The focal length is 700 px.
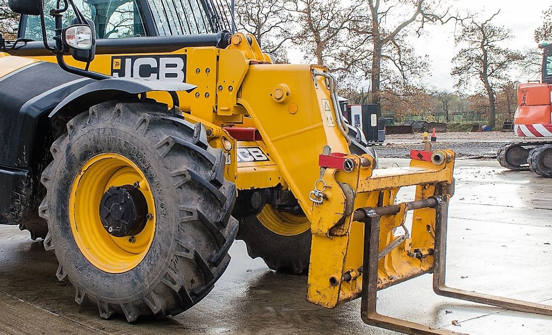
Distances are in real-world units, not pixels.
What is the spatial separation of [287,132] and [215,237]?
1.16 meters

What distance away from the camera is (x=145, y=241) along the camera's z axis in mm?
4191

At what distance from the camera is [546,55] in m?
17.6

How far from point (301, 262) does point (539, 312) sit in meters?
1.80

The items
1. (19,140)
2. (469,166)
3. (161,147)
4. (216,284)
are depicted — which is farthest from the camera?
(469,166)

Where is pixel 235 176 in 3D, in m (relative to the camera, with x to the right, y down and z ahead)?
(-0.25, 0.05, 4.23)

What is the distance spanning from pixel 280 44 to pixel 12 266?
30833 mm

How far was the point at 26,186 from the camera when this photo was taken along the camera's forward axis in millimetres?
4519

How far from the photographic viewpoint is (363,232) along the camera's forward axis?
4.14m

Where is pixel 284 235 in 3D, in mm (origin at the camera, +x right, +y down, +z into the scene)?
(60, 533, 5540)

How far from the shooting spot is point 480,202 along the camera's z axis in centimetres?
1022

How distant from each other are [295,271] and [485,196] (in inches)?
245

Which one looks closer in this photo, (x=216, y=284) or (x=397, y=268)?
(x=397, y=268)

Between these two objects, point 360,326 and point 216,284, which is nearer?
point 360,326

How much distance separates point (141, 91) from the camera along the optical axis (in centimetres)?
388

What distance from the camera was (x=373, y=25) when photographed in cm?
3767

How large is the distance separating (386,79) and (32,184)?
115 feet

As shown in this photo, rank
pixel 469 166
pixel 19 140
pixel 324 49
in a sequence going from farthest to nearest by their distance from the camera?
pixel 324 49
pixel 469 166
pixel 19 140

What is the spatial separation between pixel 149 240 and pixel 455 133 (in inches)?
1661

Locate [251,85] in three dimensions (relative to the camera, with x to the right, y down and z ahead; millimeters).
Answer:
(-164, -554, 4754)

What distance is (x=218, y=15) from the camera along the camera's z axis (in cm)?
580

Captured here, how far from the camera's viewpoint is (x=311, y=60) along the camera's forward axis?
116 ft
